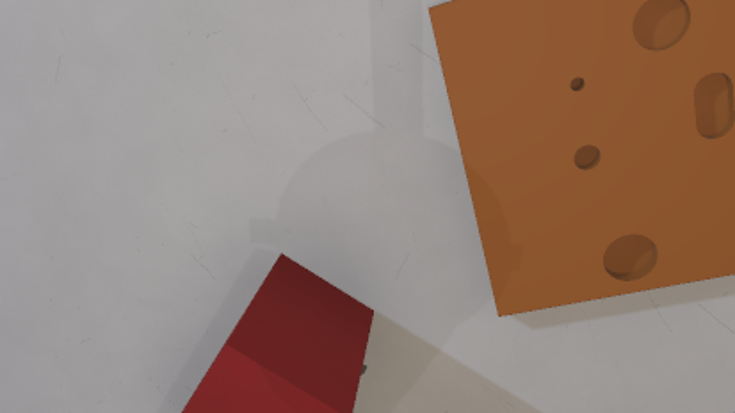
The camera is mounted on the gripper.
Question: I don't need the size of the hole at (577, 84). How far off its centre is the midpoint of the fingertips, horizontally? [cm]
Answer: around 8.7 centimeters

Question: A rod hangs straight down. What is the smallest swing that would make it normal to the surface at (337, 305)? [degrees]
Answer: around 90 degrees

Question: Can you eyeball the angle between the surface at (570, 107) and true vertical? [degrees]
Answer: around 90 degrees

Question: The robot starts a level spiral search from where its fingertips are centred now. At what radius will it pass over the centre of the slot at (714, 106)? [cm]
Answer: around 11.8 centimeters

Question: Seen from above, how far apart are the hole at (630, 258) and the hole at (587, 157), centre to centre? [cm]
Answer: around 4.3 centimeters

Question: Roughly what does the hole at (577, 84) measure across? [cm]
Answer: around 0.5 centimeters

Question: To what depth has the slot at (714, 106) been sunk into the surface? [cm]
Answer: around 0.5 centimeters

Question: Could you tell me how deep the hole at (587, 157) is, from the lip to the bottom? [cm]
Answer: around 0.6 centimeters

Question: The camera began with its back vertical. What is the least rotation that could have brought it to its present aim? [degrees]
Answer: around 71 degrees

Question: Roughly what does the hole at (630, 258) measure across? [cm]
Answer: around 1.9 centimeters

